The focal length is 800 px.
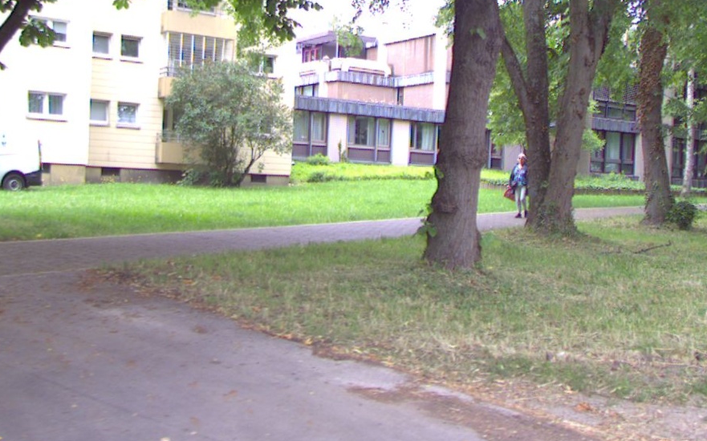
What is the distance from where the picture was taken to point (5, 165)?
74.7ft

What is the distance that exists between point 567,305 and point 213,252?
5081 mm

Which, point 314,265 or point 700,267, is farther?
point 700,267

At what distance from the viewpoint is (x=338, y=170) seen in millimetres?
38297

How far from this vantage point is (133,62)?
3104 cm

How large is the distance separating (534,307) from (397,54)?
51.2 m

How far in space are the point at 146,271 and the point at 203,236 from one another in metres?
4.22

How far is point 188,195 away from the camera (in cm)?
2432

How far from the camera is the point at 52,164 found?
92.3 feet

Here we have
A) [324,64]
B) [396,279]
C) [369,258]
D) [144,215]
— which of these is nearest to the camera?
[396,279]

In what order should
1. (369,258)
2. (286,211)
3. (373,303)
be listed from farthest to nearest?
1. (286,211)
2. (369,258)
3. (373,303)

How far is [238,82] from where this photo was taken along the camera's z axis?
93.7 ft

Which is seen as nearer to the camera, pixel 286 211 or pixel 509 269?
pixel 509 269

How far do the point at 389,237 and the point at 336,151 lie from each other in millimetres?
29129

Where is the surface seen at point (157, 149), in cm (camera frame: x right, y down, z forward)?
(-799, -277, 3171)

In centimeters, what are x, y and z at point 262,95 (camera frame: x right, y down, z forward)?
(-338, -441, 2893)

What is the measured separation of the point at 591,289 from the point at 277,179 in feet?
87.3

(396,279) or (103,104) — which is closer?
(396,279)

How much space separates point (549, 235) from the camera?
15294 mm

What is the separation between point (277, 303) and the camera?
7.56 metres

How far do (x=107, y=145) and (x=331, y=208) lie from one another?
511 inches

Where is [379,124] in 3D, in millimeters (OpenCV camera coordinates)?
(1441, -5230, 44972)

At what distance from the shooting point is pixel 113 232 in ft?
43.9
